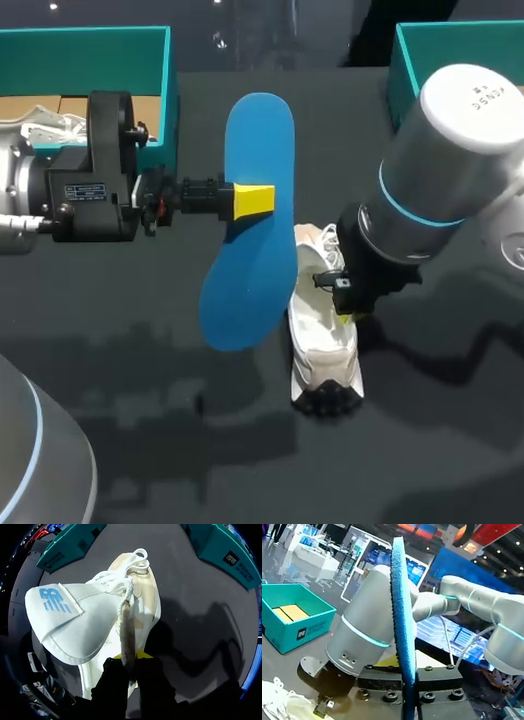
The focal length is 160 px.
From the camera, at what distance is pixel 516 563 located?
5.100m

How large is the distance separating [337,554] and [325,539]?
0.907 meters

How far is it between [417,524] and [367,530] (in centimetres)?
212.8

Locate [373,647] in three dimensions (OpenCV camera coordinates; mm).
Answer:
(-31, 41, 245)

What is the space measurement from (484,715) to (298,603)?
2.550 metres

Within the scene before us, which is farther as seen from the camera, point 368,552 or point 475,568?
point 368,552

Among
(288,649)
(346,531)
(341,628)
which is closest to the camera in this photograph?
(341,628)

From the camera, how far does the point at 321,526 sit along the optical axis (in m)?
4.836

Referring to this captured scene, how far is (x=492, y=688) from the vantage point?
260.9 cm

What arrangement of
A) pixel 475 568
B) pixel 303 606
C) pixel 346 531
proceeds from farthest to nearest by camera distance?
pixel 346 531 → pixel 475 568 → pixel 303 606

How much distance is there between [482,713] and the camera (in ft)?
5.704

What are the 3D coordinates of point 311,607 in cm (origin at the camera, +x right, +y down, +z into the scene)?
(-47.2, -6.4, 81.0)

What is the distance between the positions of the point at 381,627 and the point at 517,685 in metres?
3.780

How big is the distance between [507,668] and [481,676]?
348.3 cm

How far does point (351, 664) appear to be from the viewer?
0.797ft

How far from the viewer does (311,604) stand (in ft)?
2.643

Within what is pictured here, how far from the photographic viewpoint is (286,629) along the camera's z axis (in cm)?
45.0

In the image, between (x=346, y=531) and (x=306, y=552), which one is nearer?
(x=306, y=552)

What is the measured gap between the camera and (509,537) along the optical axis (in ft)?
13.348

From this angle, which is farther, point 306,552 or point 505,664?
point 306,552

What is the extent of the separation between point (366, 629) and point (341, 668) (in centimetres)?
8.2

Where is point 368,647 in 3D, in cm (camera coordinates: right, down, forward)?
(-3.8, 3.9, 24.0)

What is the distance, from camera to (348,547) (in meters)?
5.594
